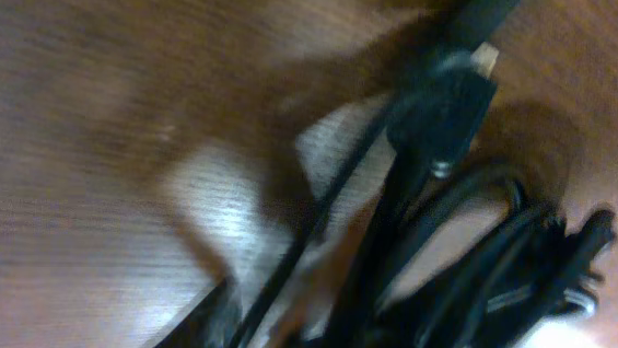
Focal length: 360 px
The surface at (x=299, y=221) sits 9.8 cm from the camera.
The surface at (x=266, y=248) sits 10.0 cm from the camera.
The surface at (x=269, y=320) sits 12.2 cm from the camera.
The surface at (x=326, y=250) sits 11.0 cm from the camera.
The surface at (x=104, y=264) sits 8.3 cm from the camera.
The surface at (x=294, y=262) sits 10.8 cm from the camera.
